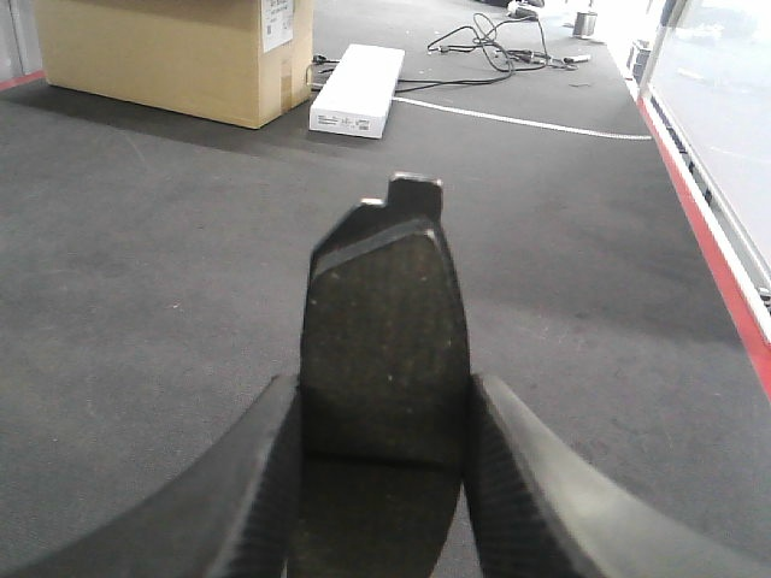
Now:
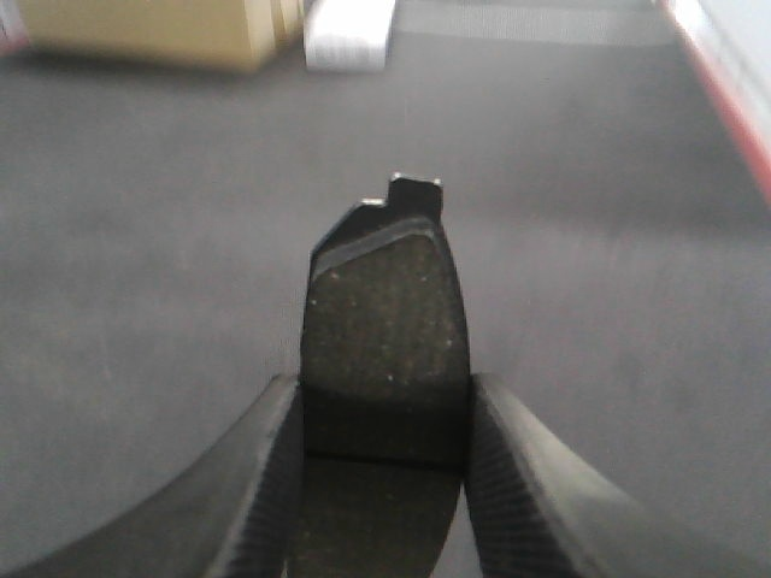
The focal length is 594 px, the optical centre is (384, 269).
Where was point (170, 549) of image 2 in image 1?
on the gripper
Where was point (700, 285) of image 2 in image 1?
[657, 378]
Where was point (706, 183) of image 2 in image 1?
[668, 283]
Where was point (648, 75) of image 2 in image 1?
[623, 177]
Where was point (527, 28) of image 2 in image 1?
[516, 121]
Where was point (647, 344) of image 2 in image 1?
[604, 429]
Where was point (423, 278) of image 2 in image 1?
moved
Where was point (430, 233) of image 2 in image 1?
moved
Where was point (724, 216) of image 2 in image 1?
[683, 315]
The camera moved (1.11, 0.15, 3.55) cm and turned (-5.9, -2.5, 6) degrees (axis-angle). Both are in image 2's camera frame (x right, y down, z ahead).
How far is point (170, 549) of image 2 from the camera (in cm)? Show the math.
Same point in image 1: it moves with the camera, so can't triangulate
Estimated depth ≈ 6.2 cm
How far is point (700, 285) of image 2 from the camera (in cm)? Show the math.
Same point in image 1: (657, 378)
Lens distortion: small
Corrected for the turn = (657, 378) rotated by (5.9, 2.5, -6) degrees = (693, 287)
Parallax in x = 693 − 700 = -7 px, too small to triangulate
Estimated depth ≈ 56.3 cm
